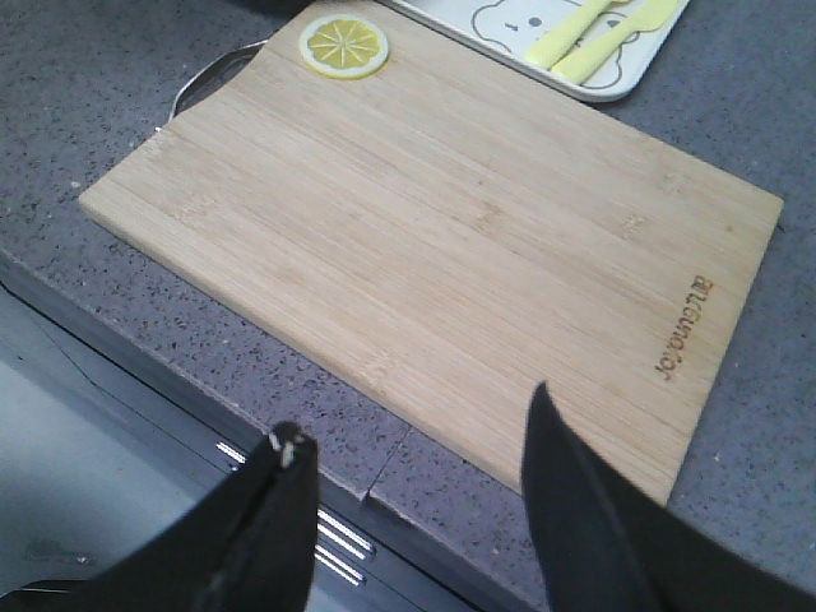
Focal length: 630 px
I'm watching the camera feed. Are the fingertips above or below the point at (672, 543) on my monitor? Above.
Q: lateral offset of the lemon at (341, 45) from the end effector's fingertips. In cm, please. Left: 5 cm.
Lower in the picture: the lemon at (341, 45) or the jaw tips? The jaw tips.
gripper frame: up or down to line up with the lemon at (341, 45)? Up.
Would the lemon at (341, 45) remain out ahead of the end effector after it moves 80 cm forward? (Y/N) N.
